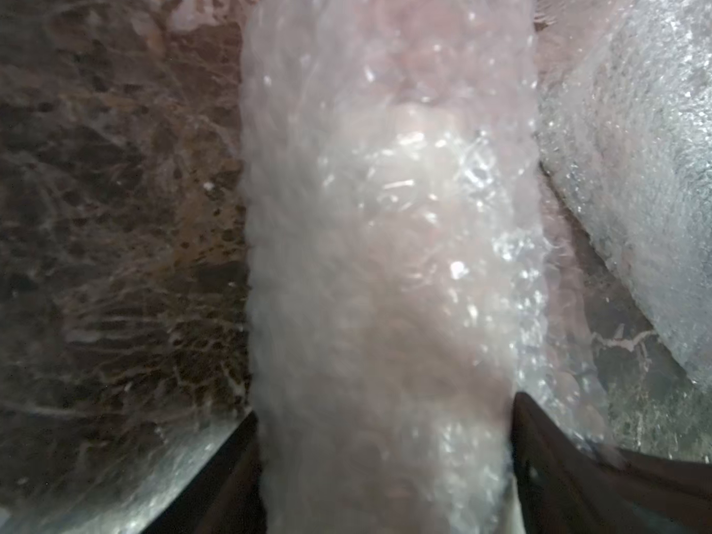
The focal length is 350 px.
Question: Along the gripper frame's vertical axis, how far is the bubble wrap roll @ x=389, y=75 from where the gripper points? Use a full sentence.
Answer: In the eye-in-hand camera, the up/down gap between the gripper's aim and the bubble wrap roll @ x=389, y=75 is 0.080 m up.

Question: how far forward must the claw go to be level with the bubble wrap roll @ x=389, y=75
Use a full sentence.
Answer: The approach-axis offset between the TCP and the bubble wrap roll @ x=389, y=75 is 0.011 m.

